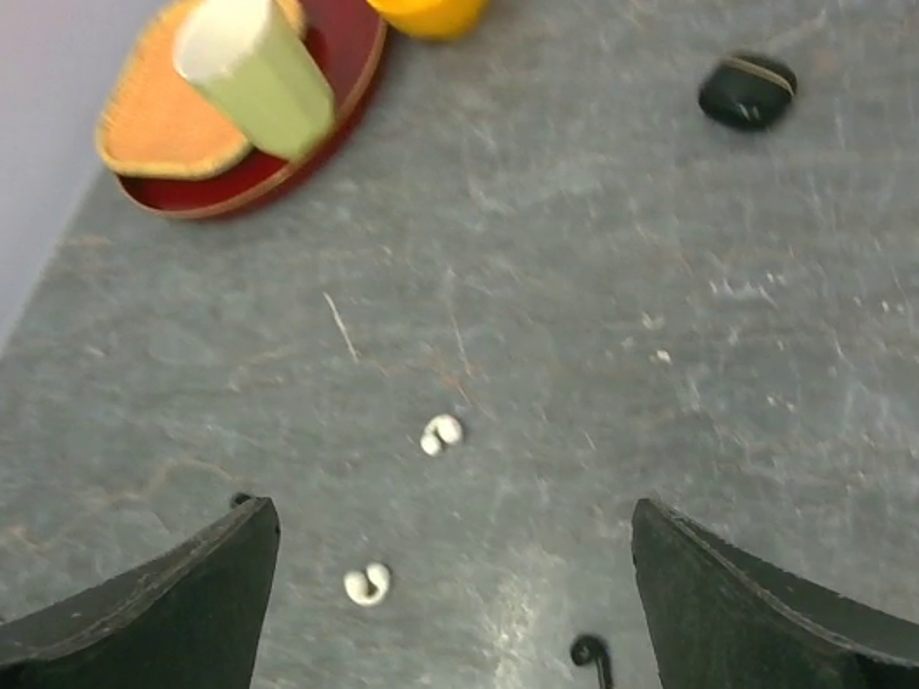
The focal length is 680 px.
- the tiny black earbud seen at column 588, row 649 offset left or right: 6.9 centimetres to the right
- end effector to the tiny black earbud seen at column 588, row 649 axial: 6.0 centimetres
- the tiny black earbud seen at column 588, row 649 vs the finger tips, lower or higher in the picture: lower
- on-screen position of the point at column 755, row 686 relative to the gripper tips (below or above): below
